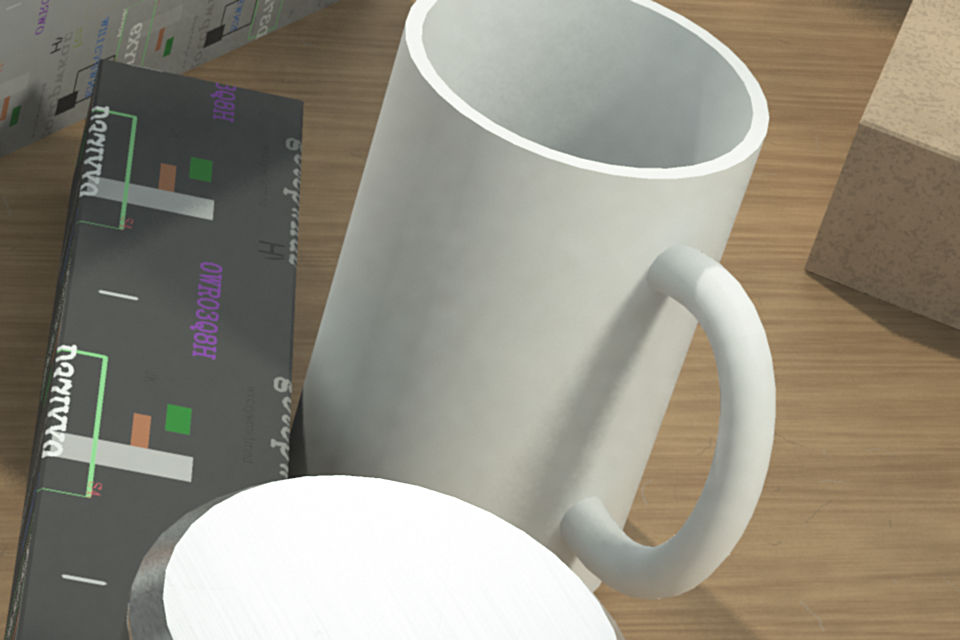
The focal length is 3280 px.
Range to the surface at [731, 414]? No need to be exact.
58 cm
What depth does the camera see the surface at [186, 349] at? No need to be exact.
63 cm
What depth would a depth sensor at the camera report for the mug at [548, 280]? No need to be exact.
59 cm
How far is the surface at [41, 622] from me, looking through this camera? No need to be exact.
55 cm
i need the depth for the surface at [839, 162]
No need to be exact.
82 cm
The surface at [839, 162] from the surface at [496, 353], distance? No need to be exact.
24 cm
